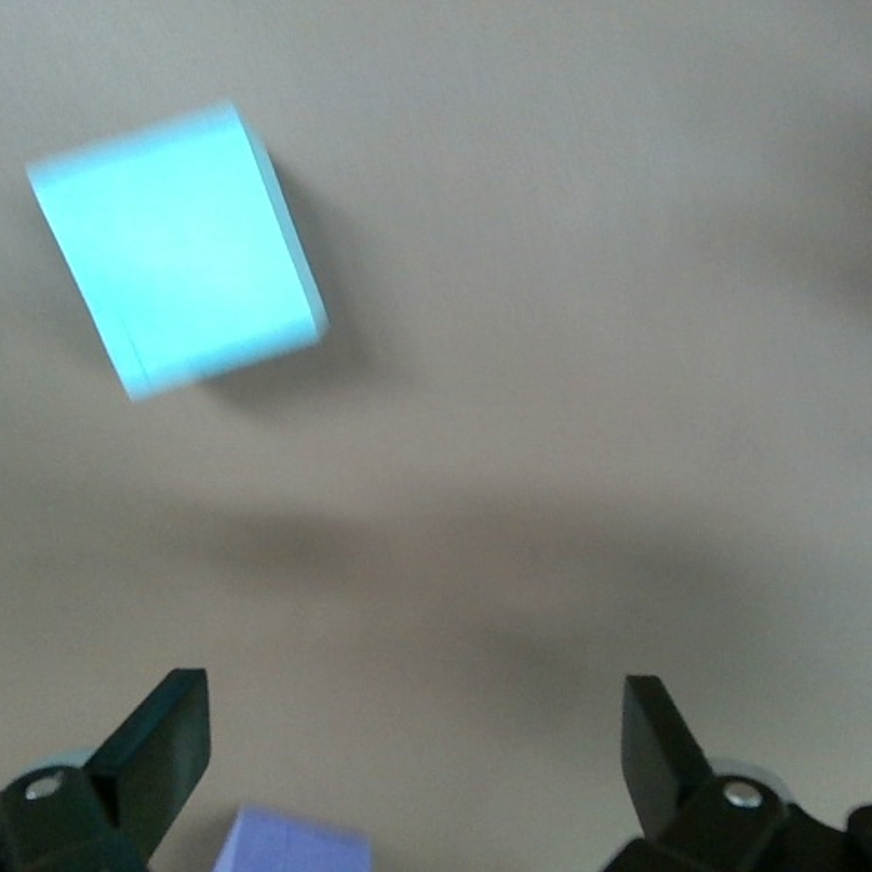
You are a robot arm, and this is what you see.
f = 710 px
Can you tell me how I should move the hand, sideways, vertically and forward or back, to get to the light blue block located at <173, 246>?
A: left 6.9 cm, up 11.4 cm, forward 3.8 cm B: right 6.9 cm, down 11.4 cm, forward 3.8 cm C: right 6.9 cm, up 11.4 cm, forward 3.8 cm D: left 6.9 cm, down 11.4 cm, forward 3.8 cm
A
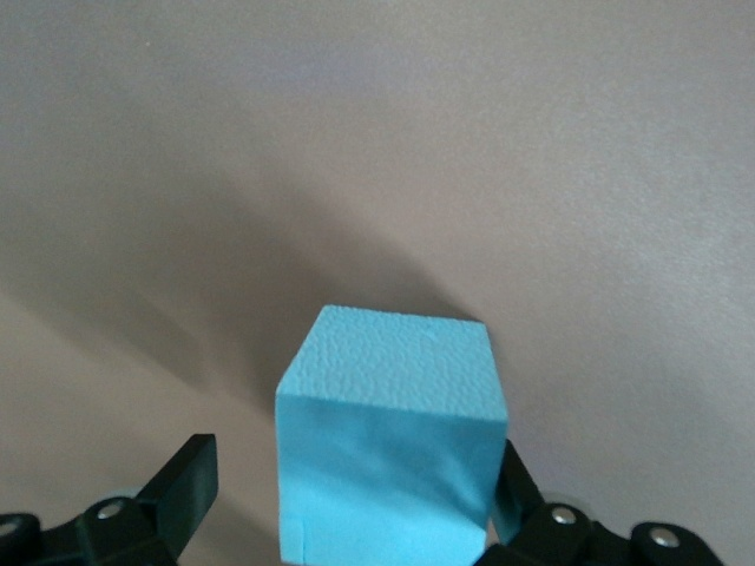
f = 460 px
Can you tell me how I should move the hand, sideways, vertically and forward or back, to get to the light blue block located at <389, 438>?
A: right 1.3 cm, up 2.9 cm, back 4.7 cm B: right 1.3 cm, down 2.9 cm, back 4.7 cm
A
